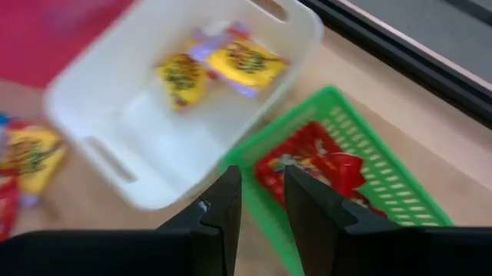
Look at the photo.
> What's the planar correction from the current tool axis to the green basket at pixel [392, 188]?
Aligning the claw with the green basket in the gripper's frame takes 11.3 centimetres to the right and 5.8 centimetres down.
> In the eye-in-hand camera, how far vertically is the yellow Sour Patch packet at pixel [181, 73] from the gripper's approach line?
The TCP, moving up or down in the tool frame to center on the yellow Sour Patch packet at pixel [181, 73], needs to go 2.7 centimetres up.
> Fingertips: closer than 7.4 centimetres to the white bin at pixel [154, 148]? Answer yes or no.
no
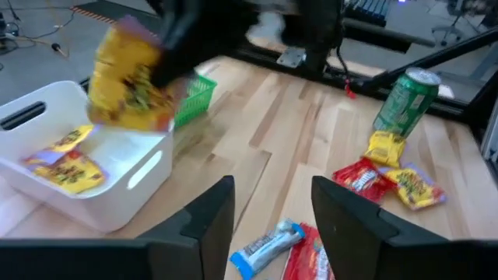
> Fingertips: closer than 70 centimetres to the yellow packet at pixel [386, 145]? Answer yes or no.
yes
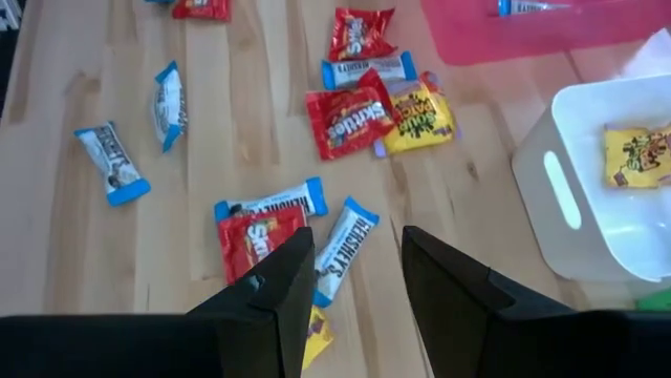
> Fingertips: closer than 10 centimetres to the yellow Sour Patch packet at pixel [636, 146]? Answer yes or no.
no
